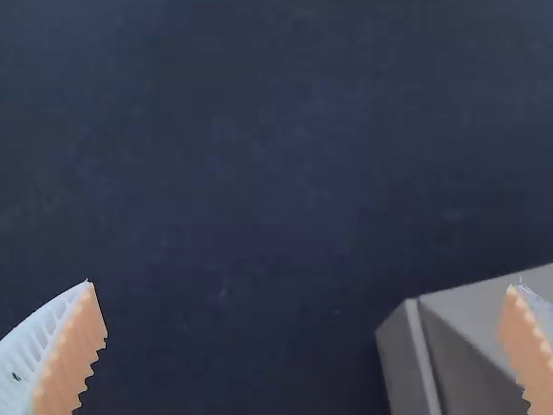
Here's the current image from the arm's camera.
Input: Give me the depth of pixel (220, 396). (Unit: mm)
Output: 334 mm
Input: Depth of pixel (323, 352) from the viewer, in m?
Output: 0.349 m
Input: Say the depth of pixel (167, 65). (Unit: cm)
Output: 45.6 cm
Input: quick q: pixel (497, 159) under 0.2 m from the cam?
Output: nope
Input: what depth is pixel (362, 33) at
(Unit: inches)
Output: 18.8 in
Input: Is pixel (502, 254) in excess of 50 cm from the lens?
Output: nope
